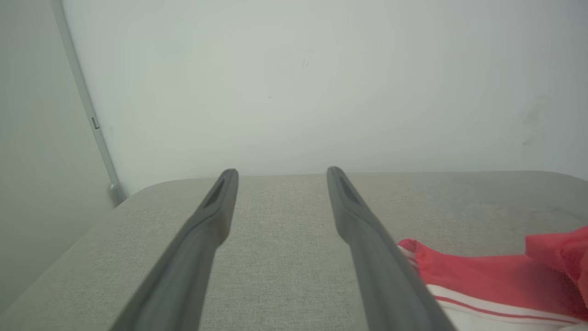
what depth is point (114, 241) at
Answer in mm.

about 343 millimetres

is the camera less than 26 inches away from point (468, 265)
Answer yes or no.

yes

